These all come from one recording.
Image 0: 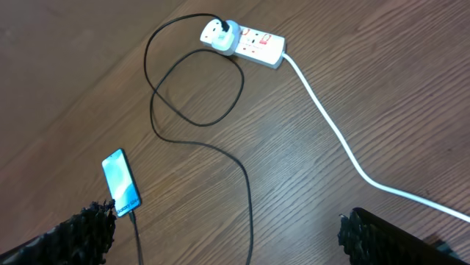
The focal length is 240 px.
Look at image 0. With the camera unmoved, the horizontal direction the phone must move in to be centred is right.
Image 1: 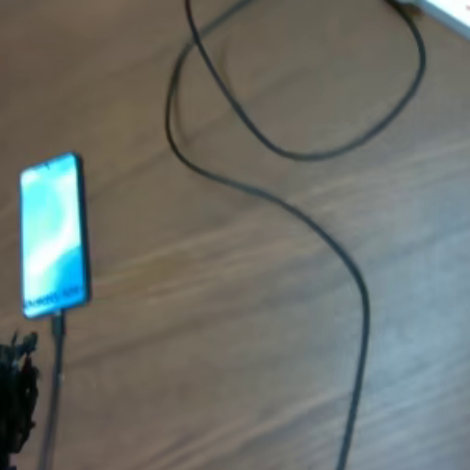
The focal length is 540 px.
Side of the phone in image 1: left.
